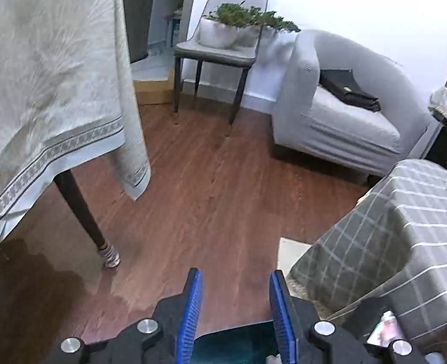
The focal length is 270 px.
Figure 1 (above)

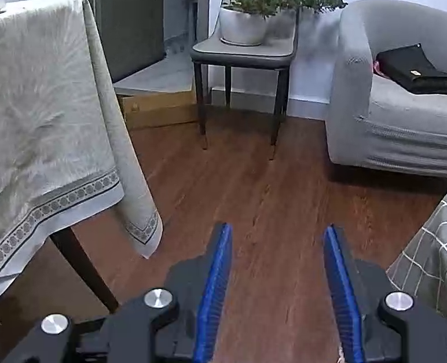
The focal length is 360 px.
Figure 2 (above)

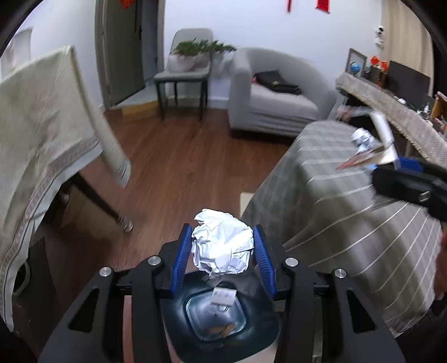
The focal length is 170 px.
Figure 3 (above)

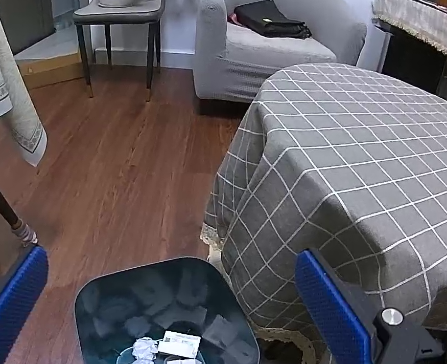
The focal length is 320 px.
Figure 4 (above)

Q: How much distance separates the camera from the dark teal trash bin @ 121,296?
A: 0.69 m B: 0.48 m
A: B
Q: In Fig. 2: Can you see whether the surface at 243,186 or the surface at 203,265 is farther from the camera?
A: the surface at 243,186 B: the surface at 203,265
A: A
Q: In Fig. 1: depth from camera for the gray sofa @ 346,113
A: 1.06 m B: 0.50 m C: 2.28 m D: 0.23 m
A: A
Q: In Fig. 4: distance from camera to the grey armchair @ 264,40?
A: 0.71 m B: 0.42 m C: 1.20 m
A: C
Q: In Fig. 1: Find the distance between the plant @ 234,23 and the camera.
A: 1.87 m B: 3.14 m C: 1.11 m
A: C
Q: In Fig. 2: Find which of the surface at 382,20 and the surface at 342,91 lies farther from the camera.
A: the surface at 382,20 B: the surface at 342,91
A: A
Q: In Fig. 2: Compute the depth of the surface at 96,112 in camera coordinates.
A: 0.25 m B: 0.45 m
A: B
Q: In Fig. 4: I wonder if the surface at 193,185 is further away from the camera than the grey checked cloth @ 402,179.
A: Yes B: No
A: A
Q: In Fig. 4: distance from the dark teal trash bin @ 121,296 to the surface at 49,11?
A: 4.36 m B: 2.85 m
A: B
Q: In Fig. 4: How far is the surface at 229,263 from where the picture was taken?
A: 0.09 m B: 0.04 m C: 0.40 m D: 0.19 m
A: C
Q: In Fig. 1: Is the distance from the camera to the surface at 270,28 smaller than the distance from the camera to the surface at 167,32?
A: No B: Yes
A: B
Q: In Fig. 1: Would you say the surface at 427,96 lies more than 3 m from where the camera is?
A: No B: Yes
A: A
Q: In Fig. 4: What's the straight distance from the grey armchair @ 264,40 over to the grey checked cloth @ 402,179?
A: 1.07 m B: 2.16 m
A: A
